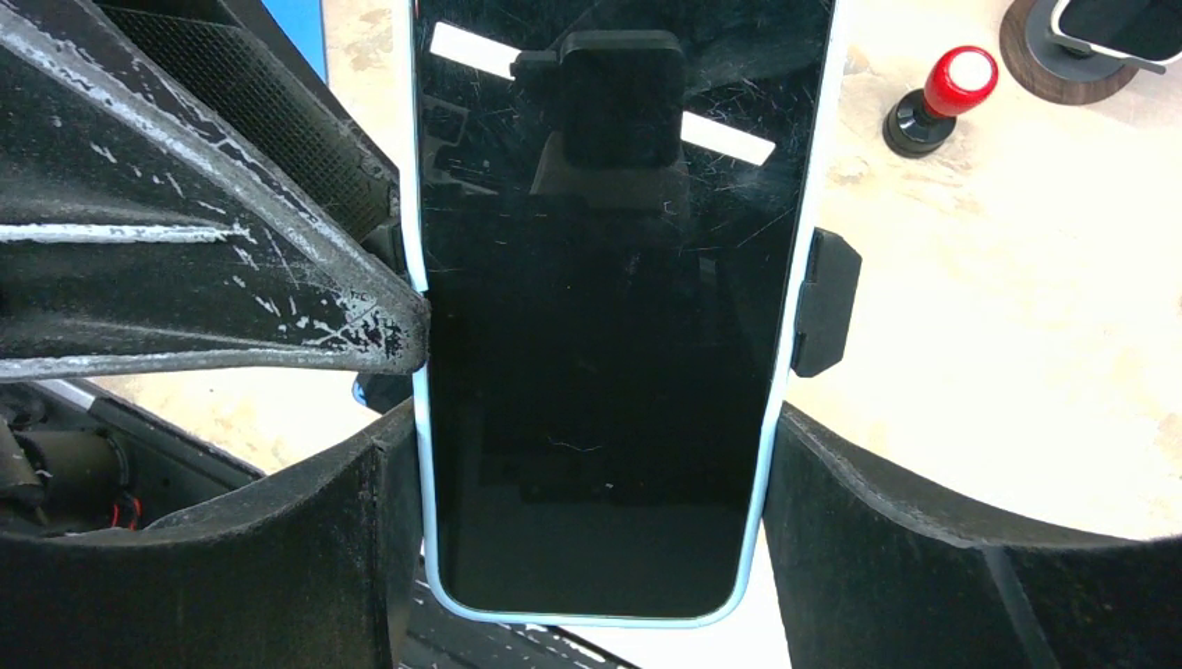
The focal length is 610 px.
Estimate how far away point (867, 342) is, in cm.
39.9
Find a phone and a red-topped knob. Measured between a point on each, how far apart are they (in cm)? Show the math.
Phone: at (622, 121), depth ≈ 10.3 cm
Red-topped knob: at (962, 80), depth ≈ 34.1 cm
Difference in the image plane ≈ 23.0 cm
Depth difference = 34.1 - 10.3 = 23.8 cm
Distance = √(difference in the image plane² + depth difference²) = √(23.0² + 23.8²) = 33.1 cm
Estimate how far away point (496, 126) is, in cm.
10.3
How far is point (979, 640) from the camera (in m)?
0.061
